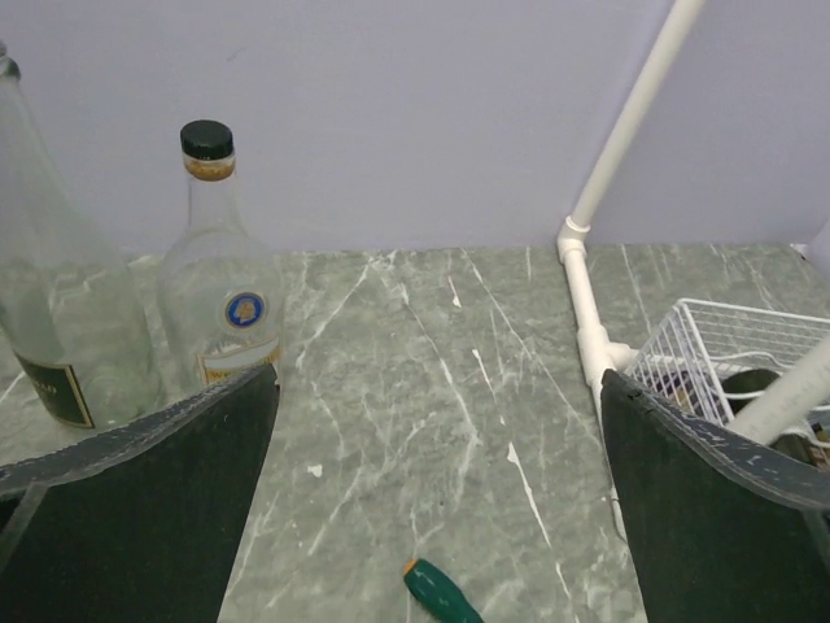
Input: Relative to the hand, does the green screwdriver fall on the left or right?
Output: Left
Input: How far forward of the tool tip is the green screwdriver, along the tool axis?
Output: Around 2.0 centimeters
